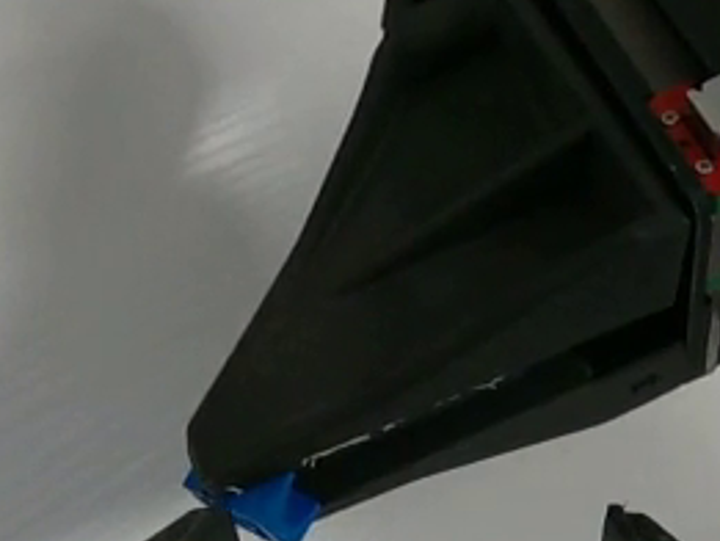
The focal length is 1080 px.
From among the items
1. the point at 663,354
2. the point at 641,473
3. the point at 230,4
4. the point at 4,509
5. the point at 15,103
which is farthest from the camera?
the point at 641,473

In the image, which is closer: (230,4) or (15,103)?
(15,103)

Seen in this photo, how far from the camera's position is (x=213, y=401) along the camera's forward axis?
174mm

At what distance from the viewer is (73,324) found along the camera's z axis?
29.2cm

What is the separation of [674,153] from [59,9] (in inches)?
7.88

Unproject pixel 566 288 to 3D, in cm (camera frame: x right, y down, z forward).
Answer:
(3.1, 0.3, 15.9)

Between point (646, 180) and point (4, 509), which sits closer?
point (646, 180)

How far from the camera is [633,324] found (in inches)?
7.26

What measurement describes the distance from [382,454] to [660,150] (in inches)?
2.60

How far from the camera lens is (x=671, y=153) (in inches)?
6.19

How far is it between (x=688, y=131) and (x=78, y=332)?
18.5cm

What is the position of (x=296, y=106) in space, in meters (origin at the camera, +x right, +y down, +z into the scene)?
(-0.019, -0.049, 0.342)

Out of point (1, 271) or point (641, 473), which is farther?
point (641, 473)

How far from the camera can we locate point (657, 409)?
411mm

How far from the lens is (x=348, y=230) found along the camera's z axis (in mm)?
182

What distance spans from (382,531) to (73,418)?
0.336ft

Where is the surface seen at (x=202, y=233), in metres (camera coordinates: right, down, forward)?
(-0.044, -0.010, 0.317)

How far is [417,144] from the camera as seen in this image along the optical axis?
186mm

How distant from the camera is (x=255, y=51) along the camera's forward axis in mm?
337

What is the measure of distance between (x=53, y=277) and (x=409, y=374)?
0.504 feet

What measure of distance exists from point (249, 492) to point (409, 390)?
0.102ft

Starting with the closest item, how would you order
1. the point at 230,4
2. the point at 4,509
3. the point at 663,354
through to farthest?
the point at 663,354 → the point at 4,509 → the point at 230,4

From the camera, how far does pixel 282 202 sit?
0.334 metres
